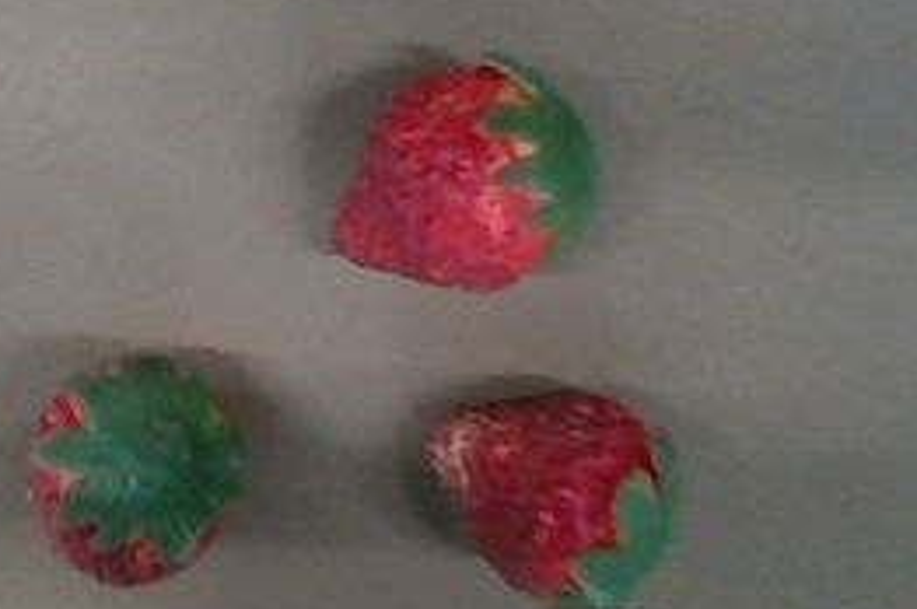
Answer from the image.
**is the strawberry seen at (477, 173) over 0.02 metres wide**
Yes

